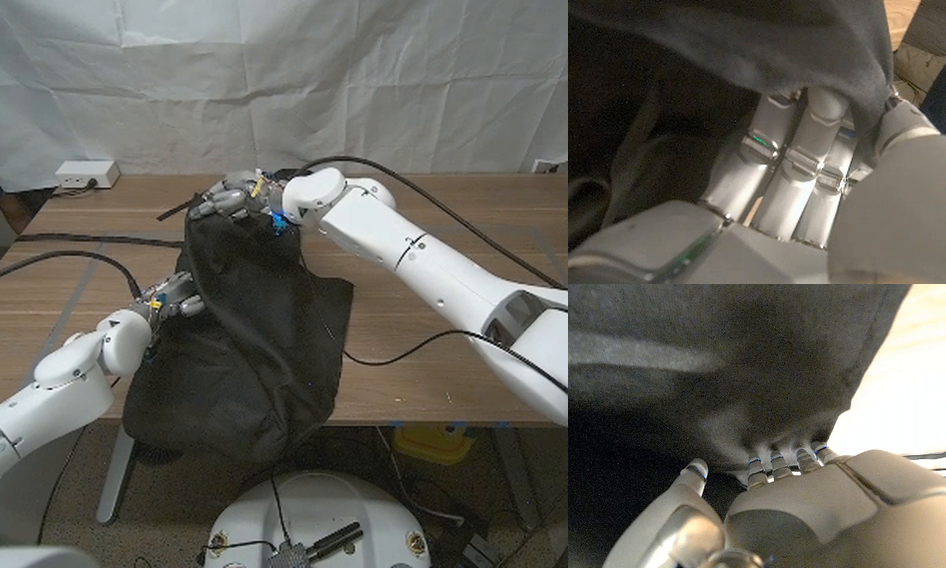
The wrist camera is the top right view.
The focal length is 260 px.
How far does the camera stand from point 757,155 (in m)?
0.107

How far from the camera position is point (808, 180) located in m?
0.106

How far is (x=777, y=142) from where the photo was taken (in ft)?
0.359

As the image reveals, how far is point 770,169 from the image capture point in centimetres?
10.8

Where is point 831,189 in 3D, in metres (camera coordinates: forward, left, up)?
(0.108, -0.031, -0.018)

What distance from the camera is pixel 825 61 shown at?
3.98 inches

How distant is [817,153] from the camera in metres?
0.106

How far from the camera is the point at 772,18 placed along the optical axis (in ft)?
0.354

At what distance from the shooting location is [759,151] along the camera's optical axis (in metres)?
0.107

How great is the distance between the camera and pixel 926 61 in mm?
1349

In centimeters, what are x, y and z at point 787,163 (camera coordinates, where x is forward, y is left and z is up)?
(10.7, -1.3, -0.8)
